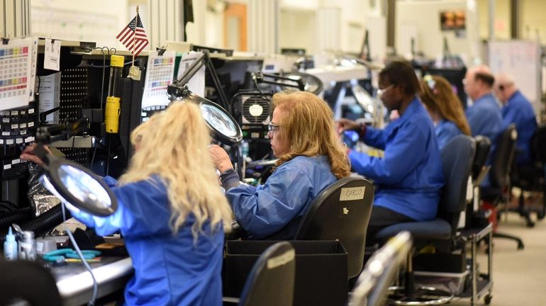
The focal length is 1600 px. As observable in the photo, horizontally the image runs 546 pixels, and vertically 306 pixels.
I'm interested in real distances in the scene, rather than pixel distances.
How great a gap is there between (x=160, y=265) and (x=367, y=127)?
197 inches

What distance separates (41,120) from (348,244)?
3.83ft

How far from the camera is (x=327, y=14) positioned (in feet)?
41.9

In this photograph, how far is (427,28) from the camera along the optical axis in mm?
17515

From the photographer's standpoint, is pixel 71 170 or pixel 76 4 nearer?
pixel 71 170

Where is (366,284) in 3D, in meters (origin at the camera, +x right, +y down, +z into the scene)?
(0.20, 0.28, 3.38)

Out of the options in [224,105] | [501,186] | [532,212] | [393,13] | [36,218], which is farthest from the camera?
[393,13]

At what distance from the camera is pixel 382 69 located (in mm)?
8845

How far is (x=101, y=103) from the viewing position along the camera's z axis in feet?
19.3

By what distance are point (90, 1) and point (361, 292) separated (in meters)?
10.5

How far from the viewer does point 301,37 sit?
2098cm

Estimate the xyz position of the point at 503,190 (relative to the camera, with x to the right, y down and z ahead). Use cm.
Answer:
(175, 28, 1217)

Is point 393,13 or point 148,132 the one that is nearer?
point 148,132

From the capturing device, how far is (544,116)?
58.9 ft

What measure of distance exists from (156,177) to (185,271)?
28 centimetres

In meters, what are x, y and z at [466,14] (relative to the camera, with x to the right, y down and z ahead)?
(2.10, -1.50, 17.28)

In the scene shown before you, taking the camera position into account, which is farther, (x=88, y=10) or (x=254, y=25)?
(x=88, y=10)

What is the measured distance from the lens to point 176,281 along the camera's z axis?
4320mm

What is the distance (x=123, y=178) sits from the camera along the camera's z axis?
173 inches

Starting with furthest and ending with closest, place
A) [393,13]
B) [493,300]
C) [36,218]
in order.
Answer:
[393,13] > [493,300] > [36,218]

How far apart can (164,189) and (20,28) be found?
1.89m

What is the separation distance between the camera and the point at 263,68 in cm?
832

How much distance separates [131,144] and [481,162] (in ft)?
13.6
